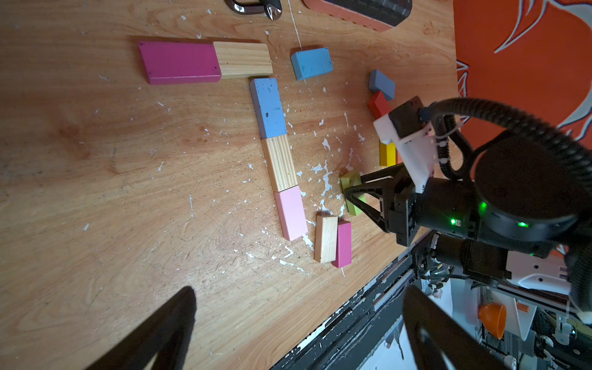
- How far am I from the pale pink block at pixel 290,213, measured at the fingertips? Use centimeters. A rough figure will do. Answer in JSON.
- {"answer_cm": 16}
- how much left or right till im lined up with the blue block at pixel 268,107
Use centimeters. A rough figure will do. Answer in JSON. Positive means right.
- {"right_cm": -3}
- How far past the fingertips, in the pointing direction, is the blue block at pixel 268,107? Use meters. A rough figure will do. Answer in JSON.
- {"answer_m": 0.18}
